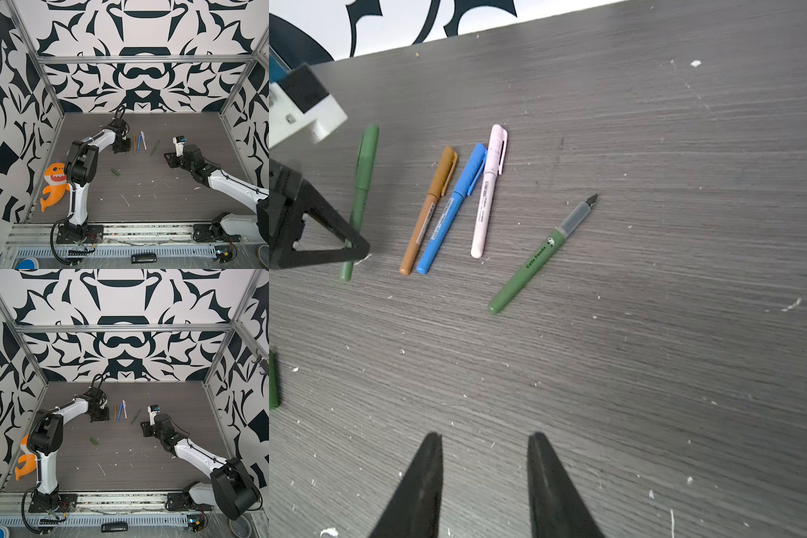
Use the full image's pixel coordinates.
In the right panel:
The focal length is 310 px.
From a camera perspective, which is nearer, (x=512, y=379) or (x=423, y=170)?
(x=512, y=379)

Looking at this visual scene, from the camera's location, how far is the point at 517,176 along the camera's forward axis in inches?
12.01

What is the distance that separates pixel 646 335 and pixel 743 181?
0.127m

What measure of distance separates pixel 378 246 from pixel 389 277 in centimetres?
4.4

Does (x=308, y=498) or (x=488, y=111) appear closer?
(x=308, y=498)

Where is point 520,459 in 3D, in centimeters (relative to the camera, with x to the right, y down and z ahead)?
(-1.3, 11.5, 20.5)

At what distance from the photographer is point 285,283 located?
32.7 cm

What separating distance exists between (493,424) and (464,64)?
1.360 feet

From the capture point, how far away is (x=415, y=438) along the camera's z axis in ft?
0.738

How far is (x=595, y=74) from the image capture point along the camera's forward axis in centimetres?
33.7

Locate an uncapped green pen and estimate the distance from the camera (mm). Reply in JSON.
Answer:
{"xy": [538, 261], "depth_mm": 253}

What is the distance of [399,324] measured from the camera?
26.9cm

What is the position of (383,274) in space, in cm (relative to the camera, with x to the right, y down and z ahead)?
(-15.7, 0.6, 29.5)

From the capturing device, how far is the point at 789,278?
0.711 feet

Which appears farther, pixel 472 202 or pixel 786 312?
pixel 472 202

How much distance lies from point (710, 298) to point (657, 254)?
0.042 meters

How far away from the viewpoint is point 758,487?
179 mm

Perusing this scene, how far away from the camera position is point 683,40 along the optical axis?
0.323m
